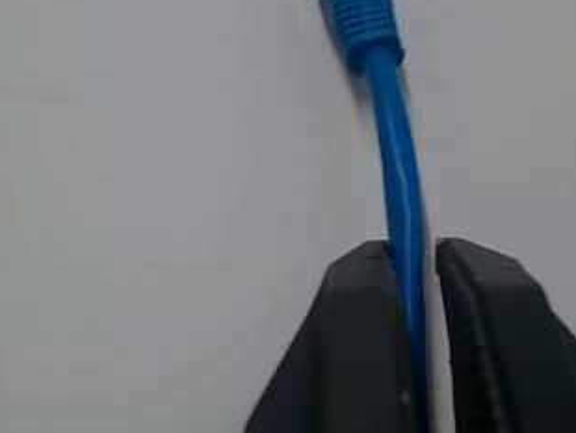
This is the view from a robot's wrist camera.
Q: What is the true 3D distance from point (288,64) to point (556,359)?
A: approximately 81 mm
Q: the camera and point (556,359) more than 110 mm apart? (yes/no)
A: no
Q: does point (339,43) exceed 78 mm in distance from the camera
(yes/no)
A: yes
